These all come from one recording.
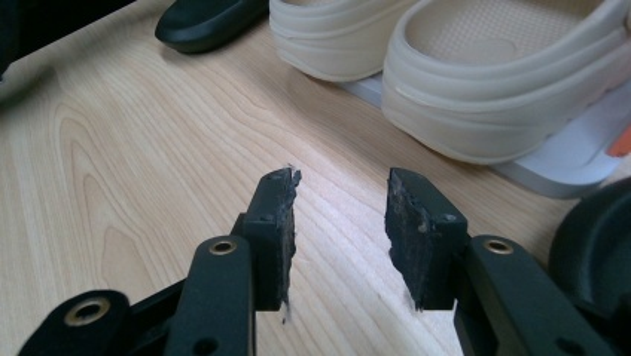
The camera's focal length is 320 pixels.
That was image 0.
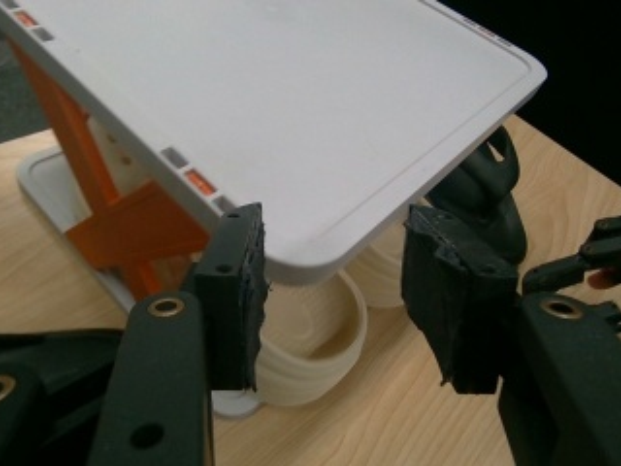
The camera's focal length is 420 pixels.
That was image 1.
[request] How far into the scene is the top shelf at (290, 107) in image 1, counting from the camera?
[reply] 0.177 meters
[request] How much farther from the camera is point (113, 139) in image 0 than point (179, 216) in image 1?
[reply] 0.101 meters
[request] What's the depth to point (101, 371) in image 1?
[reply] 0.066 meters
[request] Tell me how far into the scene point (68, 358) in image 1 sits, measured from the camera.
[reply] 0.226 meters
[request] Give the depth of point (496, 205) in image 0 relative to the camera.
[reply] 0.162 meters
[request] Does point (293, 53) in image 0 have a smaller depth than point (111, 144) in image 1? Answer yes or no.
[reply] No
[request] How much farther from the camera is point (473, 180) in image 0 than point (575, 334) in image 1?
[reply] 0.109 meters
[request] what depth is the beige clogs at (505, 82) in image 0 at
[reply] 0.126 meters
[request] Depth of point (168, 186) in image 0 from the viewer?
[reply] 0.212 meters
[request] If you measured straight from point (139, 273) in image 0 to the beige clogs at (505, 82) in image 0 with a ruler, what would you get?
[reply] 0.201 meters
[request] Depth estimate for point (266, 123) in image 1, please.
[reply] 0.167 meters
